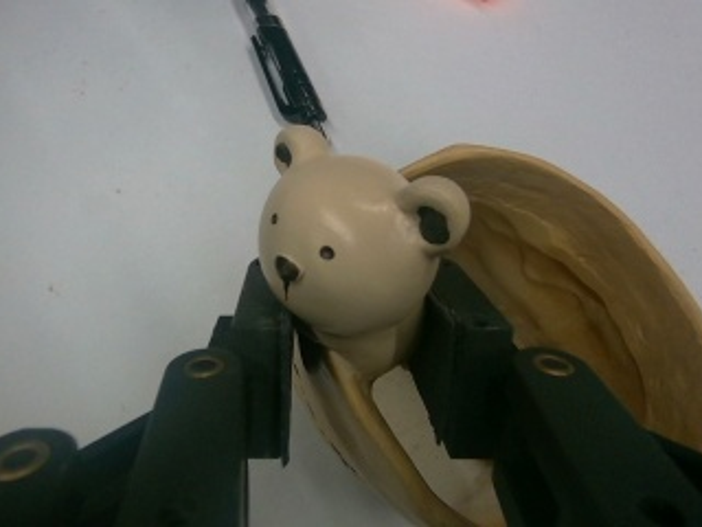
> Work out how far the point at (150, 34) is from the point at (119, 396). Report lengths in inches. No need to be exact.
I'd say 6 in.
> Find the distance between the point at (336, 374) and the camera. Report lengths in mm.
Estimated at 87 mm.
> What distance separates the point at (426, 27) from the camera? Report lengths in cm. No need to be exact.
Estimated at 21 cm.
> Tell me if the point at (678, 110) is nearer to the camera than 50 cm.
Yes
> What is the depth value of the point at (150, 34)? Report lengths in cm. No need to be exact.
That's 19 cm.
